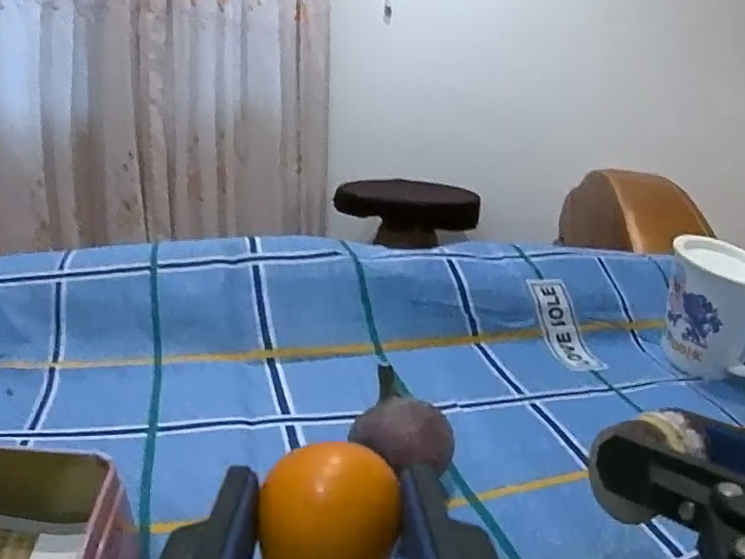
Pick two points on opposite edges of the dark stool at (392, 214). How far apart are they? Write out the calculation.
Actual size: about 54.9 cm
Edges: (342, 214), (480, 214)
Size in pixels = 480 - 342 = 138 px
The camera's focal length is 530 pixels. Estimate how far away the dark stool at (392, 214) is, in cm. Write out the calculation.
Depth = focal length * actual size / size in pixels = 530 * 54.9 / 138 = 210.8 cm
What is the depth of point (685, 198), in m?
1.20
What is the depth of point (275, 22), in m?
1.82
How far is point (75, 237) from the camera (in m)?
1.22
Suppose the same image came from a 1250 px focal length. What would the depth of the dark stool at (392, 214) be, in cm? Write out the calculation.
Depth = focal length * actual size / size in pixels = 1250 * 54.9 / 138 = 497.3 cm
